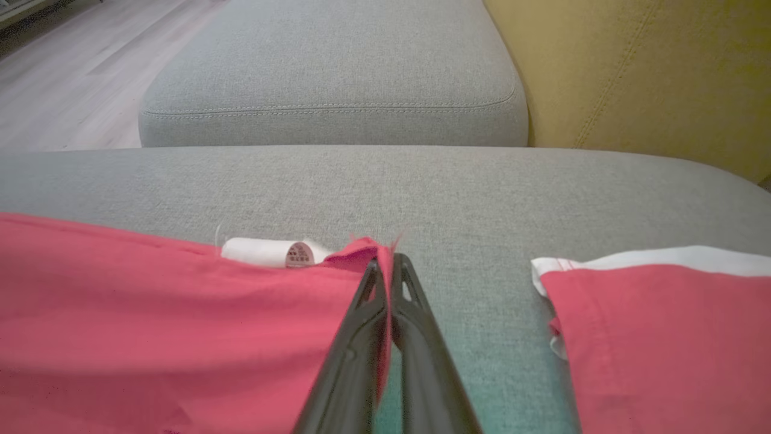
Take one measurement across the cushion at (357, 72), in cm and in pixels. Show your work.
Physical size ≈ 49.7 cm
Endpoints: (159, 73), (515, 72)
Apparent size = √((515 - 159)² + (73 - 72)²) = 356 px
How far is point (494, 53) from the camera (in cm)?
41.2
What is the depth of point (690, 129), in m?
0.30
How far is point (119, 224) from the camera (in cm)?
19.7
